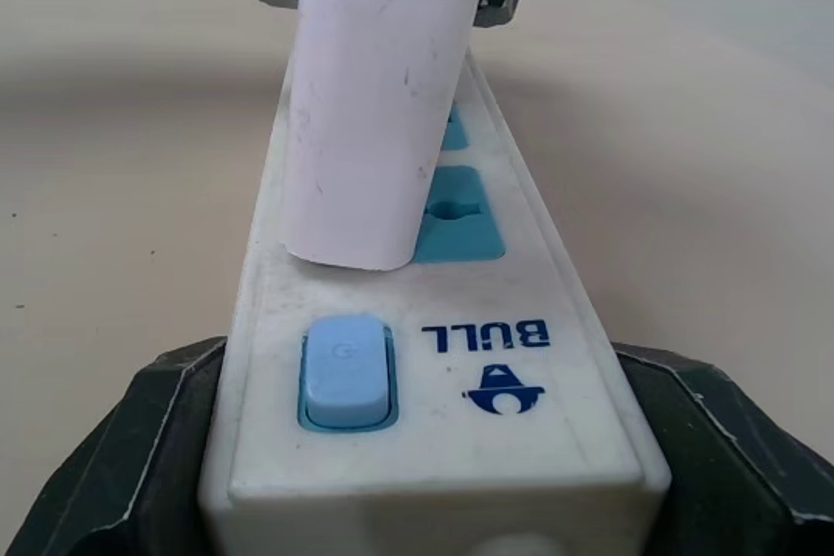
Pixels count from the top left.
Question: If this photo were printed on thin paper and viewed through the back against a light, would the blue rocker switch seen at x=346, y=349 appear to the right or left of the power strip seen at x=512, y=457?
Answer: right

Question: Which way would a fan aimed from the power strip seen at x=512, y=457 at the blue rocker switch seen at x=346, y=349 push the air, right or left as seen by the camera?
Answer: left

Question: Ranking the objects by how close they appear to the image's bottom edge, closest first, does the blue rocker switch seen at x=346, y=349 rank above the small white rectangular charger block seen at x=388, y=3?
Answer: yes

